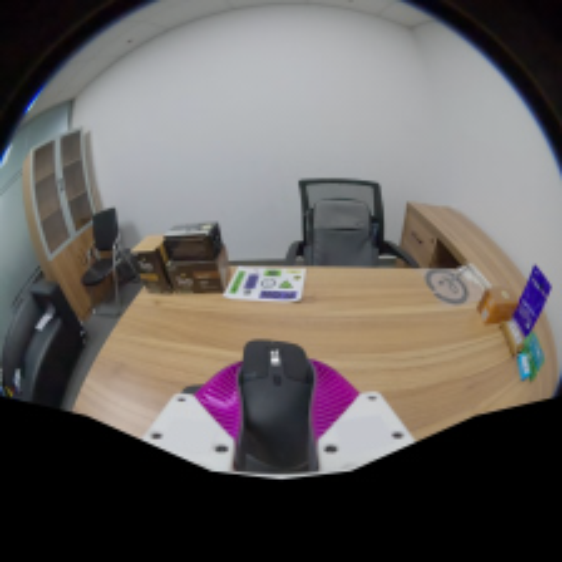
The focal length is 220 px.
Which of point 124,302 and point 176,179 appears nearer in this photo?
point 176,179

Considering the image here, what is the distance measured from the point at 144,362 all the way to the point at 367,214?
99.4 cm

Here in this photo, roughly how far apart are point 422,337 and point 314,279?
32.1 cm

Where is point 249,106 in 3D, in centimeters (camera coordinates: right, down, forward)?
(-22.7, -124.6, 119.3)

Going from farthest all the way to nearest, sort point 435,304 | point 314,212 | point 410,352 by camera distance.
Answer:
point 314,212 > point 435,304 > point 410,352

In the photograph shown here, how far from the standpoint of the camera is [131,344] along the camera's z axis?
0.42m

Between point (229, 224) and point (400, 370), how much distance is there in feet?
5.61

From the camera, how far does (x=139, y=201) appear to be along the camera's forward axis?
1.68m

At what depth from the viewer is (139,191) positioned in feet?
5.32

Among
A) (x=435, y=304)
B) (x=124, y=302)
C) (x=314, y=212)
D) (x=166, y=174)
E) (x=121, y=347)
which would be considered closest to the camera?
(x=121, y=347)

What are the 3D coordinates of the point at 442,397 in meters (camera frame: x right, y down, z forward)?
(0.302, 0.220, 0.275)

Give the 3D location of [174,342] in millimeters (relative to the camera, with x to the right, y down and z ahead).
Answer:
(-239, 140, 437)

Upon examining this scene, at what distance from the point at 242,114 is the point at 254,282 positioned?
1379mm

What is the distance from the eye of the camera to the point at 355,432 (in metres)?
0.07

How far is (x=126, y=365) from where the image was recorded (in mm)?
376

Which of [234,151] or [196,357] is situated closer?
[196,357]

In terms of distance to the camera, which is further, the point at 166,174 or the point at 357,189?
the point at 166,174

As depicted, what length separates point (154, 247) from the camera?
49.6 centimetres

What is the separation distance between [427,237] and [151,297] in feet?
4.09

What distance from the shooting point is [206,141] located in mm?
1368

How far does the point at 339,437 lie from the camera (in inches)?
2.65

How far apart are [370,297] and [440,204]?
1616 mm

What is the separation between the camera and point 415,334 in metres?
0.41
